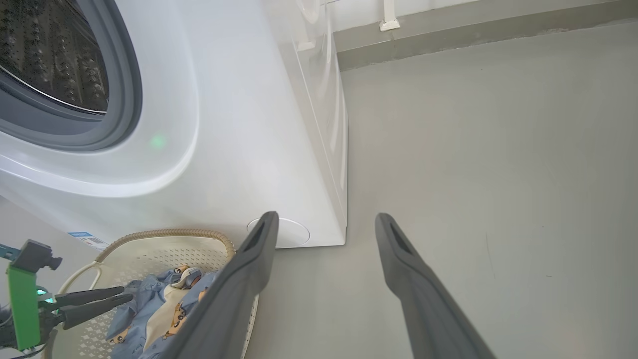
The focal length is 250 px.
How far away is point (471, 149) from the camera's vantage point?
0.523 m

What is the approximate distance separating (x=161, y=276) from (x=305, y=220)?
31.4 centimetres

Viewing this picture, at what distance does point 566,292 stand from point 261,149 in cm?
44.1

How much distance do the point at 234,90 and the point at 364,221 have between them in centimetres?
34.4

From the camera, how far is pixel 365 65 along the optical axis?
2.920 feet

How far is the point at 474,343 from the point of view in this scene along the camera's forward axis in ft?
0.182

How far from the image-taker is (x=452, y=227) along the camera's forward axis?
42.0cm

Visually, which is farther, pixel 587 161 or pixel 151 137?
pixel 587 161

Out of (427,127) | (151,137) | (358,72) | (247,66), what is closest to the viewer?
(247,66)

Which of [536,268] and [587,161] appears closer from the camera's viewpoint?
[536,268]

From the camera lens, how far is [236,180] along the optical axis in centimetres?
31.6

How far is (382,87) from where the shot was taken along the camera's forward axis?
78.1cm

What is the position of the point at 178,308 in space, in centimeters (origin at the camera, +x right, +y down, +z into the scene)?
(-20.9, 19.7, 36.8)

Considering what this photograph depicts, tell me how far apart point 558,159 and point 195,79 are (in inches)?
24.18

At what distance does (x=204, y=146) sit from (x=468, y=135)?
54.6 centimetres

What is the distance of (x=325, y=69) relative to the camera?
0.388m

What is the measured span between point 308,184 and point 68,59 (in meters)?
0.556

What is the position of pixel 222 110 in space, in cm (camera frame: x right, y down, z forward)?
(-9.1, -6.6, 23.6)

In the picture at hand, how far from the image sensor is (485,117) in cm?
57.4

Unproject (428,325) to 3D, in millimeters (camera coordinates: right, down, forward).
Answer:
(28, 37, 61)

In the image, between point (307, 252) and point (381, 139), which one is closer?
point (307, 252)

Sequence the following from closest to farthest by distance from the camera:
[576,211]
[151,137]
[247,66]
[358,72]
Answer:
[247,66] → [151,137] → [576,211] → [358,72]

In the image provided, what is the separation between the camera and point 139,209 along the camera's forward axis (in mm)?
394
